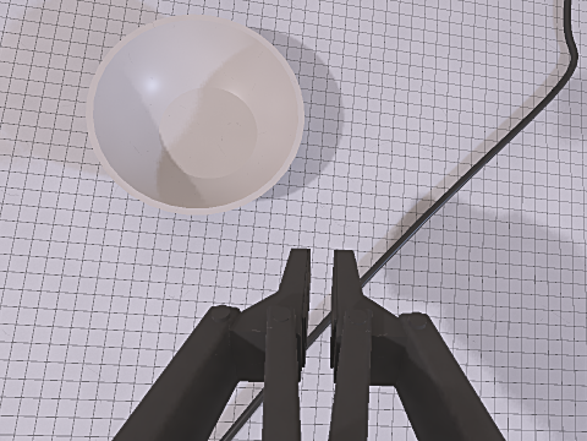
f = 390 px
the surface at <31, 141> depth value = 8.4 in
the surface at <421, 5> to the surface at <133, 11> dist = 6.6 in
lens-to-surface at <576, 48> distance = 9.1 in
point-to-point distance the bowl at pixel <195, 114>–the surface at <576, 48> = 9.4 in
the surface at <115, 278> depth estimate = 8.1 in
